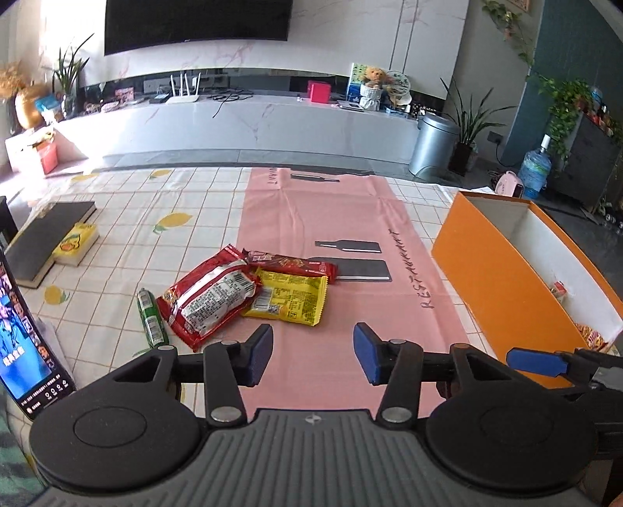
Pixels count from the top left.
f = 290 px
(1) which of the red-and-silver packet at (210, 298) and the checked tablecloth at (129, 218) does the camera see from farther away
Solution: checked tablecloth
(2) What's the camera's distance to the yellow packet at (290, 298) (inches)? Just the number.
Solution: 12
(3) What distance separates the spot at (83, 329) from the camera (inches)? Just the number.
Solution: 10
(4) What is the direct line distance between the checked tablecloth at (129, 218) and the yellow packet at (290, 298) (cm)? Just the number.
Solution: 31
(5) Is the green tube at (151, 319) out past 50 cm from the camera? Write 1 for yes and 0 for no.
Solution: 0
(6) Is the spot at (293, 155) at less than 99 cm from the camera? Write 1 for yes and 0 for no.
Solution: 0
